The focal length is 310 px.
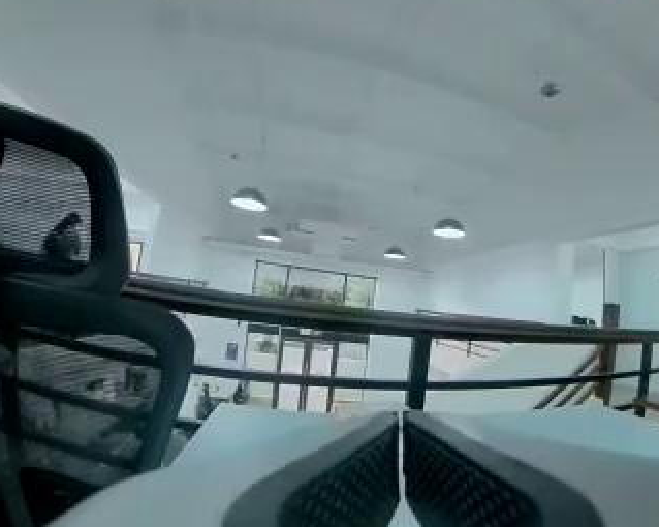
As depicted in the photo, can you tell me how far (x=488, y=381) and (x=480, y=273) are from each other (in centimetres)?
513.3

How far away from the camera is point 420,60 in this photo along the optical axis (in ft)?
9.439

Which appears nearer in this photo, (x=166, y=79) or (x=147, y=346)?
(x=147, y=346)

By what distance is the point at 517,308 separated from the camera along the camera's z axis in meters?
4.512

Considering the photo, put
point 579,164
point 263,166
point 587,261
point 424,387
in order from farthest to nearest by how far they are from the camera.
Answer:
point 263,166 > point 587,261 > point 579,164 > point 424,387

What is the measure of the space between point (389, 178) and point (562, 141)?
3.162m

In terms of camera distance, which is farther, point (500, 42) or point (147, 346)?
point (500, 42)

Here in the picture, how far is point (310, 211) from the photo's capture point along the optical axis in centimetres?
658.0

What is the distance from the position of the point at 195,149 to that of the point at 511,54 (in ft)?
16.719

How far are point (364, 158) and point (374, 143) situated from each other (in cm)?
50.4

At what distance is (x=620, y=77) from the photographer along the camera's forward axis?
2.044 meters

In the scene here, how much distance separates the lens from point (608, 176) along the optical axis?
9.072ft

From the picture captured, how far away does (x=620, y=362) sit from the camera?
312.8cm

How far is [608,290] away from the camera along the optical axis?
12.628 ft

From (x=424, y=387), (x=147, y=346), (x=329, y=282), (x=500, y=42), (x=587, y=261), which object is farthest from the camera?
(x=329, y=282)

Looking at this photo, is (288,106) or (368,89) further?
(288,106)

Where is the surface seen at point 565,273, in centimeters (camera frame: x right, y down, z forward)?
(340.2, 16.1, 370.4)

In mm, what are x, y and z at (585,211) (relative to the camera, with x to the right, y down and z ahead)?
(3268, -687, 3128)

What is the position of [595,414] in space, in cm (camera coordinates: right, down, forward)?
(82.8, 50.2, 70.7)

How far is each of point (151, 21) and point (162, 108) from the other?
1.539 m

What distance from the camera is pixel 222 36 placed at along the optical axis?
2990mm

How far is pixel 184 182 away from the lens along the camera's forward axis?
5.527 m

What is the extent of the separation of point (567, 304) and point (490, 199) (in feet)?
8.228
